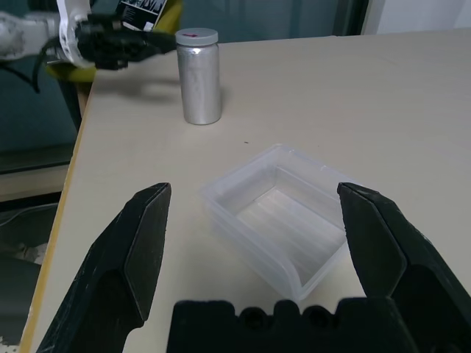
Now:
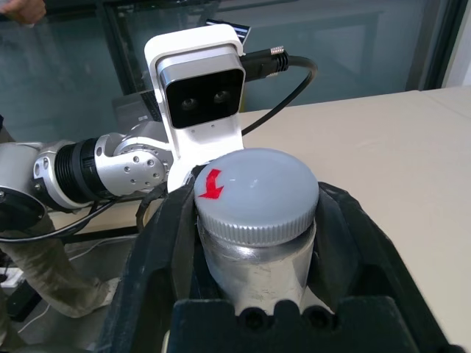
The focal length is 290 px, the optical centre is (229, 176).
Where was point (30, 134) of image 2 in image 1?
out of view
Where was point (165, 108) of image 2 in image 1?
out of view
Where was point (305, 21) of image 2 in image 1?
out of view
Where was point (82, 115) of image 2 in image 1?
out of view
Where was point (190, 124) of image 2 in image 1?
out of view
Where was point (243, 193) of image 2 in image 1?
out of view
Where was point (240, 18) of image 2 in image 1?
out of view
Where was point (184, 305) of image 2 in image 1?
on the gripper
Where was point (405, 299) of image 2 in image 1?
on the gripper
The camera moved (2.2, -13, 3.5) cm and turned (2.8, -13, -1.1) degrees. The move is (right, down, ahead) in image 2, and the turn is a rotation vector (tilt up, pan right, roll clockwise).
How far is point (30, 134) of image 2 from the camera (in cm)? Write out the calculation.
Match in image 1: out of view, so can't triangulate
Depth ~ 104.0 cm
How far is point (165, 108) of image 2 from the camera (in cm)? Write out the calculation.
Match in image 1: out of view, so can't triangulate
Depth ~ 18.2 cm
